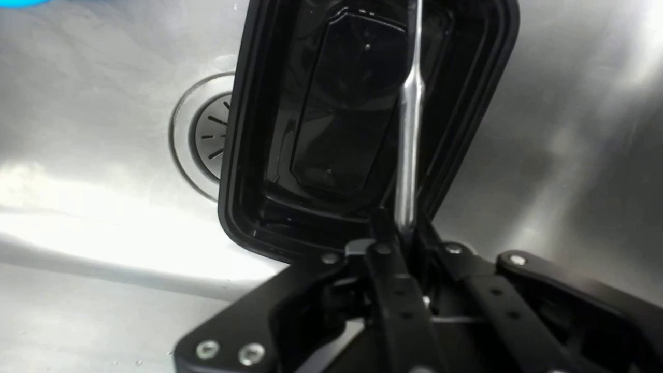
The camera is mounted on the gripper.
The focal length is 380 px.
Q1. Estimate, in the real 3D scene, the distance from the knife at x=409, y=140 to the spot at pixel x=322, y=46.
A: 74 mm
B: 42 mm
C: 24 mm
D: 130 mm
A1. D

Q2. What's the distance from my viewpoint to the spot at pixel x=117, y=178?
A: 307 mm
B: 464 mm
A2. A

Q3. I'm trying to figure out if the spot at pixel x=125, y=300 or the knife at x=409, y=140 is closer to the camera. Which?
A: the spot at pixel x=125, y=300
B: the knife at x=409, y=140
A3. B

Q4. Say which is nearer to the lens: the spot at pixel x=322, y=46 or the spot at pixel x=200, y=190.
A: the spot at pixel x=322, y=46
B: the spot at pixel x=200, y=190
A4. A

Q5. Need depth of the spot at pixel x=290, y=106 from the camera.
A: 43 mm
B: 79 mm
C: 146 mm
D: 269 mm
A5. D

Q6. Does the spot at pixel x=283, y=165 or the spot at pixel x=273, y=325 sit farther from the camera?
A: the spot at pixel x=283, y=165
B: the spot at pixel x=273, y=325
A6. A

